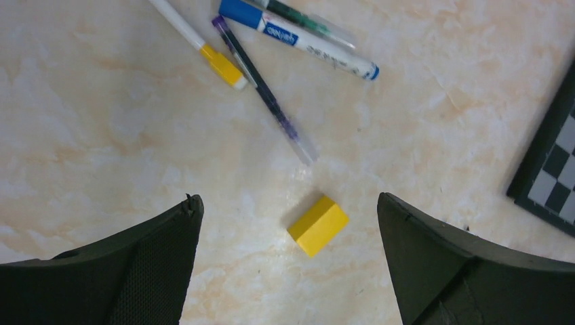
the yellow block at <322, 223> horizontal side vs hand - right
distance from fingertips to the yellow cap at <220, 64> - 5.1in
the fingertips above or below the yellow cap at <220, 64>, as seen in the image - below
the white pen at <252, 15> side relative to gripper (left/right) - left
